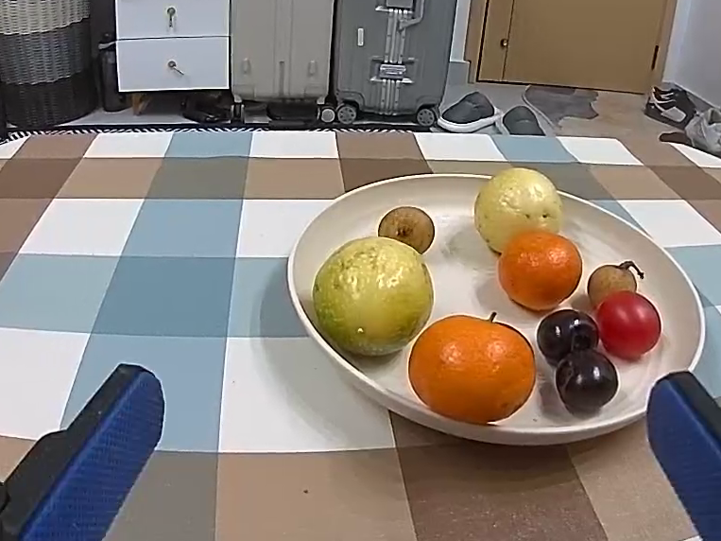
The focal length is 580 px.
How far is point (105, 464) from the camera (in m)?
0.08
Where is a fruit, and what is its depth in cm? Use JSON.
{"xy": [374, 294], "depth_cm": 24.6}
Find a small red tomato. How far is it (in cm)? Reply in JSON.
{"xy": [626, 320], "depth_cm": 27.6}
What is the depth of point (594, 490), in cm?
21.5
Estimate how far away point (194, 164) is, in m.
0.45
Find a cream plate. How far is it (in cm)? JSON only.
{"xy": [464, 269], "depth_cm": 34.9}
